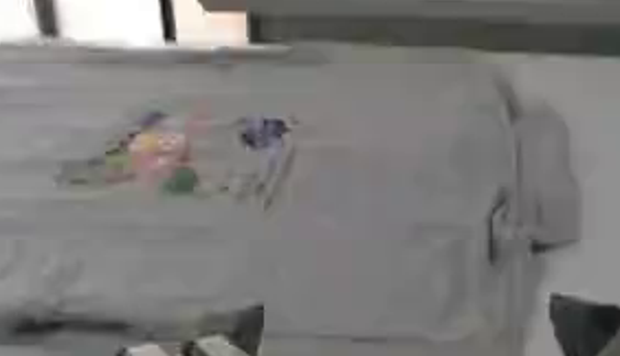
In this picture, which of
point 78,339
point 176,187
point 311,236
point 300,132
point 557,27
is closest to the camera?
point 78,339

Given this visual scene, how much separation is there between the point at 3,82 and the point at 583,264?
533 mm

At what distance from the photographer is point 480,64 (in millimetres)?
674

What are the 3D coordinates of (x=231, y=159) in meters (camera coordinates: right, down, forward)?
(-0.051, -0.013, 0.507)

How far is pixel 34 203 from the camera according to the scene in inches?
18.23

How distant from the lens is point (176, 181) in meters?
0.479

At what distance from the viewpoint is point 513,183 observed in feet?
1.489

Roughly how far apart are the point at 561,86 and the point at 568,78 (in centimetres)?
3.0

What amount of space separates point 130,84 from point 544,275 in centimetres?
42.7

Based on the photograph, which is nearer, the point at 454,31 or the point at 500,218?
the point at 500,218

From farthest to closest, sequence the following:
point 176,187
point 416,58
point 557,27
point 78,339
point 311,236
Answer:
point 557,27
point 416,58
point 176,187
point 311,236
point 78,339

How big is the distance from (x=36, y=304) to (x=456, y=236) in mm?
214

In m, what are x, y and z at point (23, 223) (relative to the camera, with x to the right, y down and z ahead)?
(-0.163, 0.026, 0.440)

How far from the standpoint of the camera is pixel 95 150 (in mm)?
530

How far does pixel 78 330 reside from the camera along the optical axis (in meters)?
0.347

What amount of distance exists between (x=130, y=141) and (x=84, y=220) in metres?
0.117

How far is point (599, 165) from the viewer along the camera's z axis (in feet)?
1.541

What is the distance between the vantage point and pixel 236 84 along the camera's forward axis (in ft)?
2.136

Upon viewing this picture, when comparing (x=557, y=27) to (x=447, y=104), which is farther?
(x=557, y=27)

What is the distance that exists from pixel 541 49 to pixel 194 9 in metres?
0.914

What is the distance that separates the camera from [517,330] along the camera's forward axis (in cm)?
32.2

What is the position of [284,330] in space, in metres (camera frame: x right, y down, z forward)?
(-0.010, 0.069, 0.334)

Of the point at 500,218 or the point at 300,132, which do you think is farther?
the point at 300,132
